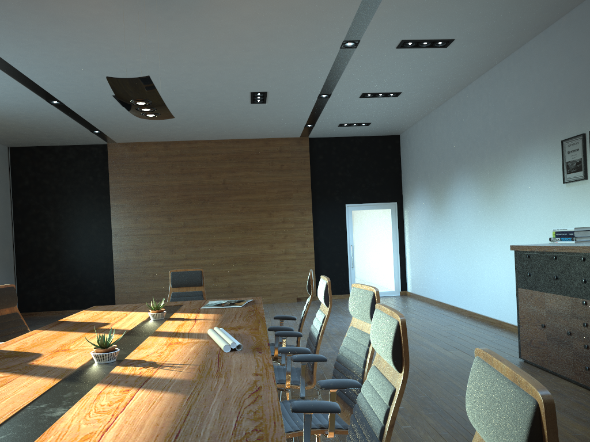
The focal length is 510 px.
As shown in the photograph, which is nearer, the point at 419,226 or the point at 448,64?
the point at 448,64

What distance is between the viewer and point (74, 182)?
1118cm

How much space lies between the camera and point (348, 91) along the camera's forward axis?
810cm

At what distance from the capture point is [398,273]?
1179cm

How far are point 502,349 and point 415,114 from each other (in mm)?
5403

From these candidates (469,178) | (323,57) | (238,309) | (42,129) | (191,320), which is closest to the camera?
(191,320)

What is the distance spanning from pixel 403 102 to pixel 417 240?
3.19m

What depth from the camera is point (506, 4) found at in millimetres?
5234

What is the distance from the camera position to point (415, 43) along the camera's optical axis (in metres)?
6.21

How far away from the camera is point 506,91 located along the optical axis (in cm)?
689

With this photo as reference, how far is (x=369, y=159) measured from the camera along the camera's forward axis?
1173cm

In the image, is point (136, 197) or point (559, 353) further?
point (136, 197)

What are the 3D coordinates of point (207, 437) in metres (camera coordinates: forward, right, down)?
(1.59, -0.27, 0.60)

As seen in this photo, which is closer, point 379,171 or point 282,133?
point 282,133

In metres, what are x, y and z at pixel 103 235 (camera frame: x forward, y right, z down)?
(11.24, -4.22, -0.20)

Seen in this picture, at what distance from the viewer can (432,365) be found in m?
5.40

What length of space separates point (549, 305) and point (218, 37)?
447 centimetres

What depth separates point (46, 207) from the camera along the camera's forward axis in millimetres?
11137

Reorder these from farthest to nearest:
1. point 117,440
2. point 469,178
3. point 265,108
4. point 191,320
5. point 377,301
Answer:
point 265,108 > point 469,178 > point 191,320 > point 377,301 > point 117,440

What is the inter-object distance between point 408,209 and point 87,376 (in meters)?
9.73

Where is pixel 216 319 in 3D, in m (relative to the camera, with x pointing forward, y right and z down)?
(4.08, -0.63, 0.60)

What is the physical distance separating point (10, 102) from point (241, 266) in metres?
5.47

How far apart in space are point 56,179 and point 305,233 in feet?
18.3
